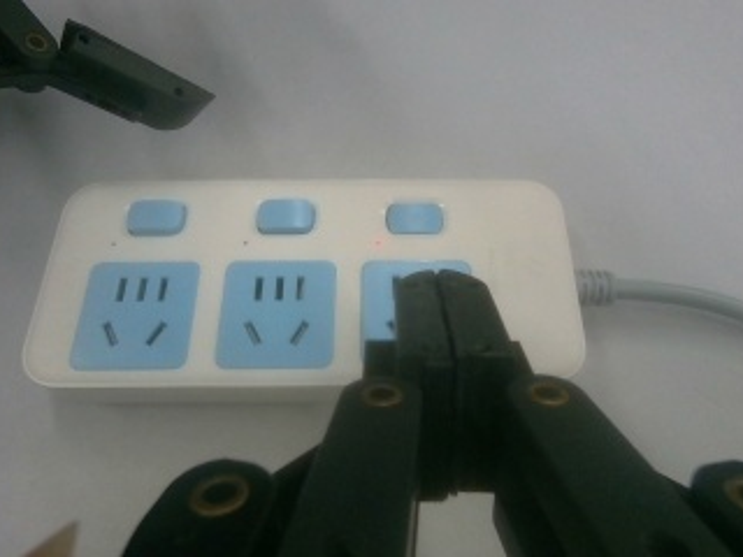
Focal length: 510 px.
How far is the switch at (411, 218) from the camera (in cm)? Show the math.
Actual size ≈ 1.9 cm
Edges: (386, 218), (444, 218)
Size in pixels = 444 − 386 = 58 px
Distance from the camera = focal length × actual size / size in pixels = 510 × 1.9 / 58 = 16.7 cm
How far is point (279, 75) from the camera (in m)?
0.228
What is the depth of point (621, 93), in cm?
22.8
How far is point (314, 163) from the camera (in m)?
0.209
